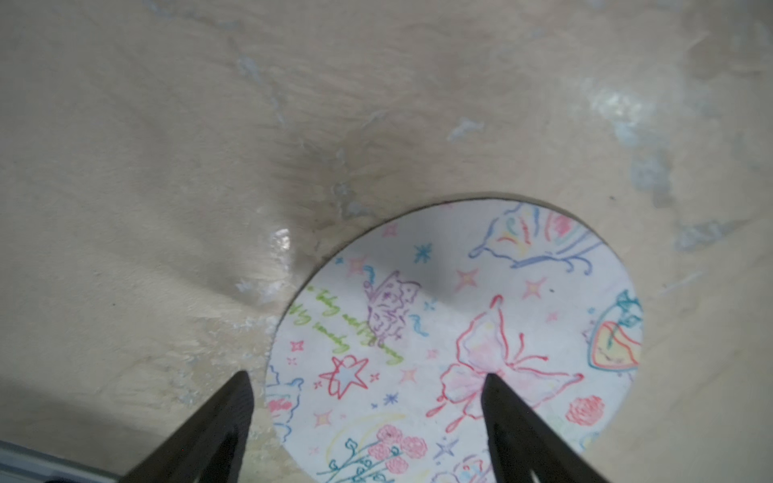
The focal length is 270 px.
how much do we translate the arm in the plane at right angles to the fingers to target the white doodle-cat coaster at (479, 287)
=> Go 44 millimeters right and 15 millimeters up.
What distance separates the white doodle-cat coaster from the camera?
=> It's 119 millimeters away.
